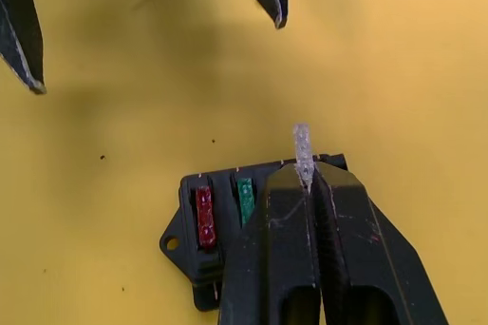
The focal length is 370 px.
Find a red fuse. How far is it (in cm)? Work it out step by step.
Pixel: (207, 233)
Endpoints: (203, 187), (208, 248)
Span in pixels = sqrt((208 - 203)^2 + (248 - 187)^2) = 61 px
True span ≈ 2.2 cm
Distance = focal length * true span / span in pixels = 370 * 2.2 / 61 = 13.3 cm
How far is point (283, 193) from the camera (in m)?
0.075
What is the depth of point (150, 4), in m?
0.200
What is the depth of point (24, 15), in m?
0.121
